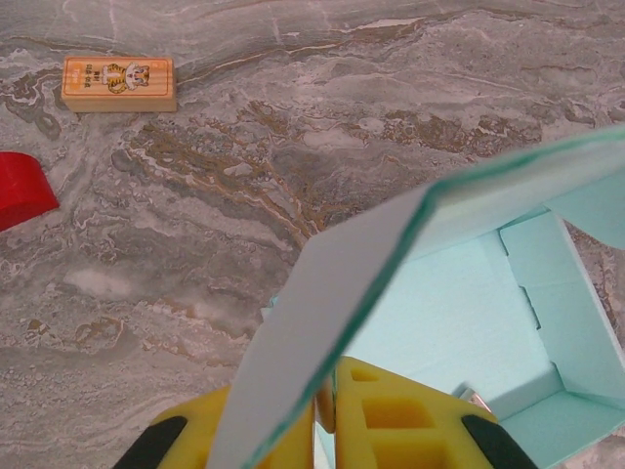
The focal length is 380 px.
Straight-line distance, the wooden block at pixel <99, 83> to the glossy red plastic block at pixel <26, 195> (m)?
~0.075 meters
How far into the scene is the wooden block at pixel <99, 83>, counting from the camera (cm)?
~21.8 centimeters
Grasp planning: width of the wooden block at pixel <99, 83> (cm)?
~3.2 centimeters
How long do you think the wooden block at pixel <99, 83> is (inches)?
~2.4 inches
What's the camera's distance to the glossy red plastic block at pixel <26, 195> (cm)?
~19.1 centimeters
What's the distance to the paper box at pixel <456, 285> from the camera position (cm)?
~22.0 centimeters
